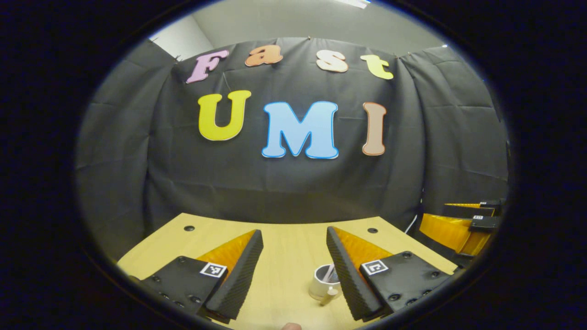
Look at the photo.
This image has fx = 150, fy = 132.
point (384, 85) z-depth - 68 centimeters.
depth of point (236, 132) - 70 centimeters.
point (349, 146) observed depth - 73 centimeters.
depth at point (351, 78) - 68 centimeters.
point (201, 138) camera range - 70 centimeters.
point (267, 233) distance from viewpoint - 61 centimeters.
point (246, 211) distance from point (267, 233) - 21 centimeters.
